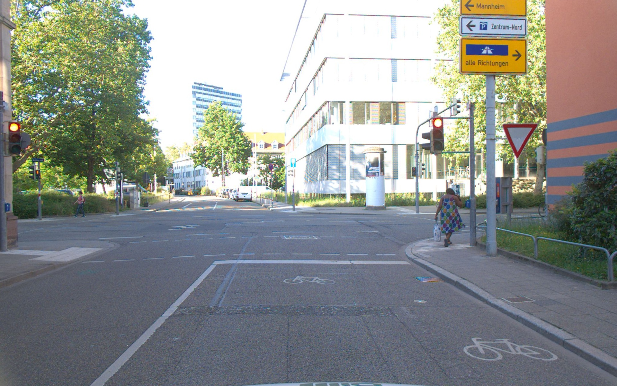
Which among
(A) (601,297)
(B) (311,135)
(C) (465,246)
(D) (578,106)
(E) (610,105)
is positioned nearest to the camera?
(A) (601,297)

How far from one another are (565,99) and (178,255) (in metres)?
12.6

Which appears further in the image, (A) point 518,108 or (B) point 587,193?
(A) point 518,108

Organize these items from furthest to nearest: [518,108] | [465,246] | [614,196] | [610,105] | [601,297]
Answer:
[518,108] > [610,105] > [465,246] > [614,196] > [601,297]

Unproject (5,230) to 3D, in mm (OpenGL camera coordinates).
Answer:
(-8052, -1012, -13550)

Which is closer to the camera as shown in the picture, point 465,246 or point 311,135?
point 465,246

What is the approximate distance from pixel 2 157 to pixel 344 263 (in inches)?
369

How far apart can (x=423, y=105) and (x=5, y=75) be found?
39.2m

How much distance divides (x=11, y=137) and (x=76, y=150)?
3388 cm

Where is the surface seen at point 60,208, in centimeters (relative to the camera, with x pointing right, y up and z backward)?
(-1633, -118, -3347)

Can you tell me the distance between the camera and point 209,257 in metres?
12.1

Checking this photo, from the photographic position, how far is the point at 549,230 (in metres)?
11.8

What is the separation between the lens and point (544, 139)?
18.8m

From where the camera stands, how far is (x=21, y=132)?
1363cm

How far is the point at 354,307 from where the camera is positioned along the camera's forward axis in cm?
704

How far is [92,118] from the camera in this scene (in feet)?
126

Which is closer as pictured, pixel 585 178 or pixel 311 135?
pixel 585 178

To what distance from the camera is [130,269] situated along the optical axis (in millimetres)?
10933

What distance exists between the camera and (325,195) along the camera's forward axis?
49.4 m

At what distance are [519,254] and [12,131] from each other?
12655 millimetres

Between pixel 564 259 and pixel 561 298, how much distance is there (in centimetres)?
251

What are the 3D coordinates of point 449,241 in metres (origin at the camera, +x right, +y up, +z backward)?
(3.73, -1.35, -14.26)

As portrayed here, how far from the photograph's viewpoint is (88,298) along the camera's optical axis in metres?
7.82
